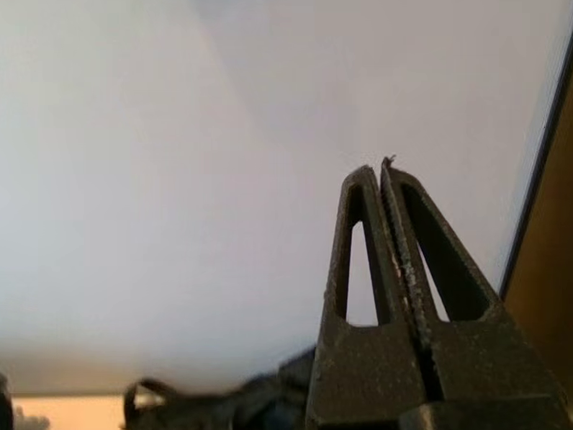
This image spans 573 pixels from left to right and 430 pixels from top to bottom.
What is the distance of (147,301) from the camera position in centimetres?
74.1

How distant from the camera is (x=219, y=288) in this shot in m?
0.716

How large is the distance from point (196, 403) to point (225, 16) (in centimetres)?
61.7

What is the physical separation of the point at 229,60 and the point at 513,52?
0.309 meters

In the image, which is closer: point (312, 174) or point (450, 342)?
point (450, 342)

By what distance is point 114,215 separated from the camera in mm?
642

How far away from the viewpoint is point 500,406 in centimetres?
6.5

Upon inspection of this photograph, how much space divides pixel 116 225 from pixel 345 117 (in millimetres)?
346

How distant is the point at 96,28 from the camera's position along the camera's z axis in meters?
0.495

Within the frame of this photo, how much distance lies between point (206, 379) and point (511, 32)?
0.732 metres

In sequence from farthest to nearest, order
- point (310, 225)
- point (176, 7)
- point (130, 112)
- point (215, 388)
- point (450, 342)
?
point (215, 388) → point (310, 225) → point (130, 112) → point (176, 7) → point (450, 342)

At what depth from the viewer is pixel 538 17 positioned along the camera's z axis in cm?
45.8

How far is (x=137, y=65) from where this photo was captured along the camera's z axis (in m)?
0.517

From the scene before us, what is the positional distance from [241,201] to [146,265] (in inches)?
7.39

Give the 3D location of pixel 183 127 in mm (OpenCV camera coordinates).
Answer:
(-122, -103, 559)

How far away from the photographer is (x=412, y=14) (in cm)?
46.6

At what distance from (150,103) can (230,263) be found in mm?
255

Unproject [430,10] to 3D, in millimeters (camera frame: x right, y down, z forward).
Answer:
(148, -210, 463)

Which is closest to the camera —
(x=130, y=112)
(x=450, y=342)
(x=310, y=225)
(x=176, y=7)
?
(x=450, y=342)

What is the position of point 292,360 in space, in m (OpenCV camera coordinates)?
(0.011, 0.236, 0.759)

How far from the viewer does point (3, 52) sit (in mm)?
516

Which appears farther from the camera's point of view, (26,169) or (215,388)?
(215,388)

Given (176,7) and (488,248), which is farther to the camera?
(488,248)
